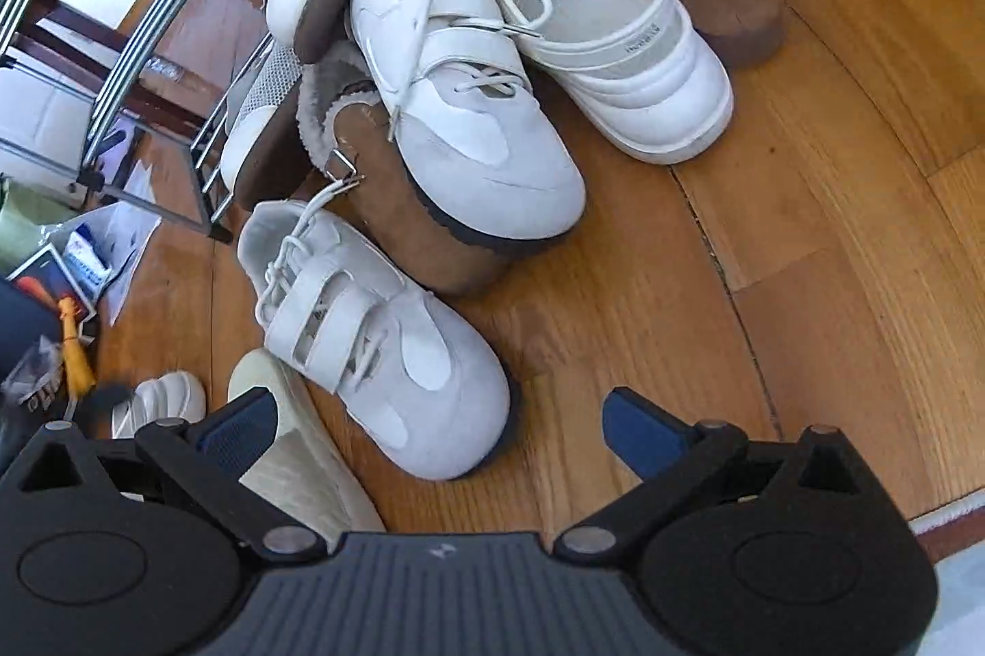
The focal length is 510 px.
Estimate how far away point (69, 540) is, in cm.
4.5
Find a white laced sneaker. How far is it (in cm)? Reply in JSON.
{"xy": [416, 377], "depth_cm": 27.6}
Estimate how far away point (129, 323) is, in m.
0.714
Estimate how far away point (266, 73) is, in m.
0.424
